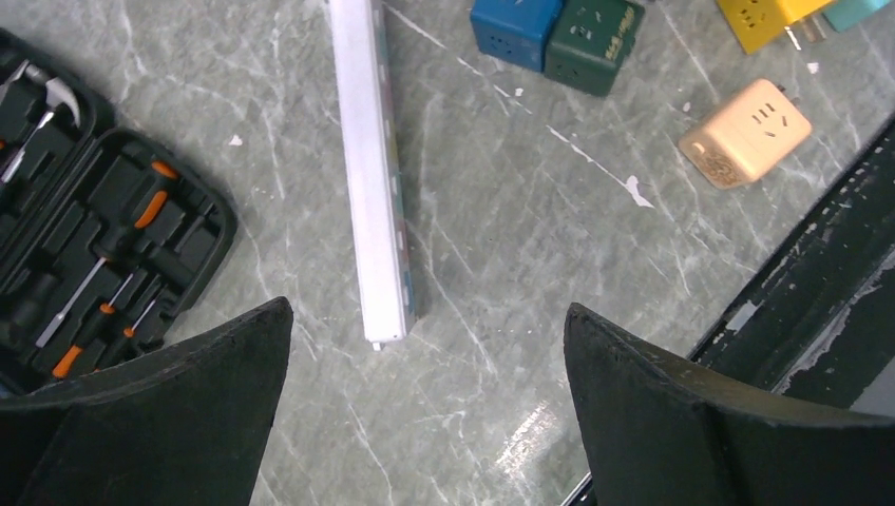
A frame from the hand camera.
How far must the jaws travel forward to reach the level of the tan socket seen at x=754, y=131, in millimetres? 198 mm
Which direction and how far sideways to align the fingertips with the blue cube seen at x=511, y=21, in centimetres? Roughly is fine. 5 cm right
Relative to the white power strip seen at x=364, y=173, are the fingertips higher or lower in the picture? lower
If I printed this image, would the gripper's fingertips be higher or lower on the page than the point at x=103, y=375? higher
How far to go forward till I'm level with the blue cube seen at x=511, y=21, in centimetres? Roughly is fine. 27 cm
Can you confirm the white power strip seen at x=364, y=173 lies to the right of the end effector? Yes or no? no
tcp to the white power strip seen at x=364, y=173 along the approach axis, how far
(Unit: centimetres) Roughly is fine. 17 cm
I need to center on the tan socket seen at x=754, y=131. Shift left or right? right
